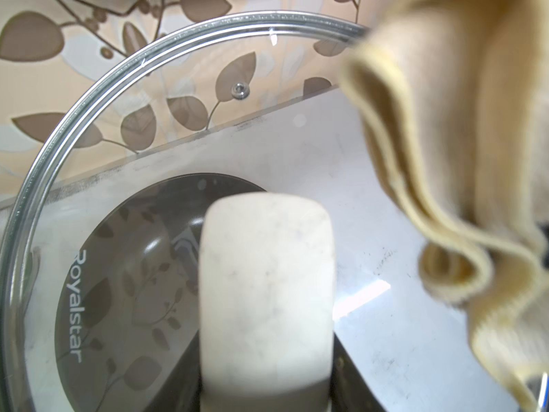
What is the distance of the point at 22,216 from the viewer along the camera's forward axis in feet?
0.491

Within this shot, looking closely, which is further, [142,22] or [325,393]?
[142,22]

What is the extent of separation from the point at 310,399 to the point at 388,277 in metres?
0.380

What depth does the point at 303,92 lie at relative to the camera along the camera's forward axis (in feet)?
2.027

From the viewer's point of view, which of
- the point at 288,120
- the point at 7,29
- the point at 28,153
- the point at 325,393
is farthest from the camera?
the point at 288,120

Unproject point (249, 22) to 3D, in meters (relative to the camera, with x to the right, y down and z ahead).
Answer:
(-0.022, -0.150, 0.199)

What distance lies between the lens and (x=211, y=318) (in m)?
0.068

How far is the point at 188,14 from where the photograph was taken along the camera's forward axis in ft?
1.190

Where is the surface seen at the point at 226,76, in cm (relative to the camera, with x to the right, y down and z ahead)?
(-10.0, -25.2, 47.3)

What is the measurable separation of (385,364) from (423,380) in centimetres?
5.3

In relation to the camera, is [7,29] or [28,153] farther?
[28,153]

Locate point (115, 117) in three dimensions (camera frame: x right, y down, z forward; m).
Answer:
(-0.298, -0.155, 0.417)

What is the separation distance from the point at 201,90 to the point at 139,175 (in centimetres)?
20.6

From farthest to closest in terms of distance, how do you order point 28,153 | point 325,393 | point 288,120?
1. point 288,120
2. point 28,153
3. point 325,393

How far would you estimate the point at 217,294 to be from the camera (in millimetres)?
68

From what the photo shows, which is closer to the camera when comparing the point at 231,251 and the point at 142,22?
the point at 231,251

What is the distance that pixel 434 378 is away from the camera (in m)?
0.335

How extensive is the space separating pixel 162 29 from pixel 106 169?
0.894ft

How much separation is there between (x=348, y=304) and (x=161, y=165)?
0.427 metres

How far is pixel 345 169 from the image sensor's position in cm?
49.8

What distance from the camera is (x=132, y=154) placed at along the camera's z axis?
48.7 centimetres

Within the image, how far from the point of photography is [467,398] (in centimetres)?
32.7

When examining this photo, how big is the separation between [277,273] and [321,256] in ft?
0.046
